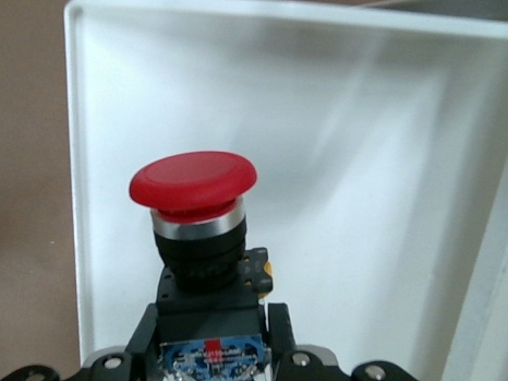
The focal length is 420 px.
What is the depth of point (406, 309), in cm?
24.7
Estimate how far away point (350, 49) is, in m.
0.189
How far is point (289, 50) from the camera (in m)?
0.189
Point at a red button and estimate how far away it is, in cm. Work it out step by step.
Position in the image: (196, 186)
Edges: (132, 198), (255, 175)
Span in the image = √((255 − 132)² + (198 − 175)²) = 125 px
Real span ≈ 3.7 cm
Depth = focal length × real span / span in the image = 420 × 3.7 / 125 = 12.4 cm
